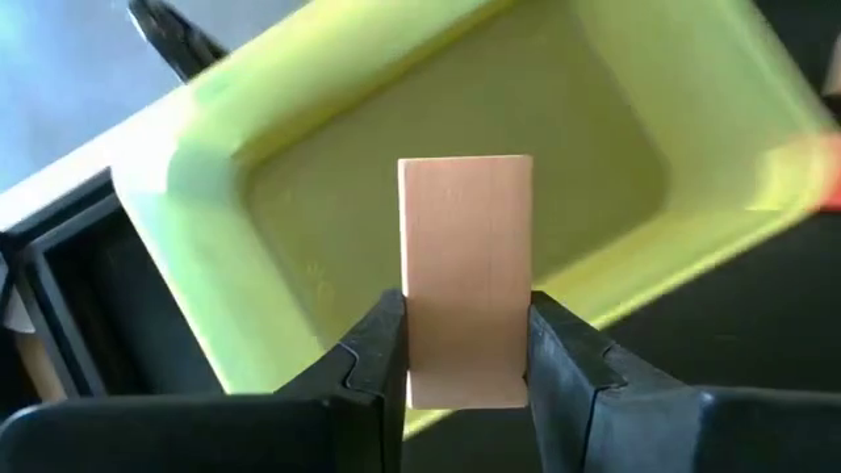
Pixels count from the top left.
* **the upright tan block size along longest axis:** 5.5 cm
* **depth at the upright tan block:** 9.3 cm
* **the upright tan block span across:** 2.8 cm
